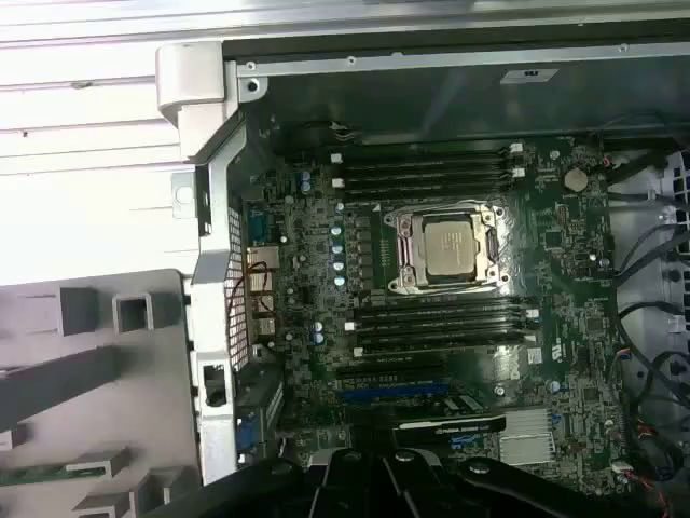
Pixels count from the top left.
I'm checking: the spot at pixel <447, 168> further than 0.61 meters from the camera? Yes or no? No.
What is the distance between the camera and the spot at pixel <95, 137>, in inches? Approximately 14.8 inches.
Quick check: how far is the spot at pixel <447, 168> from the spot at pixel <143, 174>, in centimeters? Approximately 26.5 centimeters.
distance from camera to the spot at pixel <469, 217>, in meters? Approximately 0.356 meters.
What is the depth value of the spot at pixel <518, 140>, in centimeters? Approximately 36.3 centimeters.
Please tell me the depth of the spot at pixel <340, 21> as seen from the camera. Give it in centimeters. Approximately 37.9 centimeters.
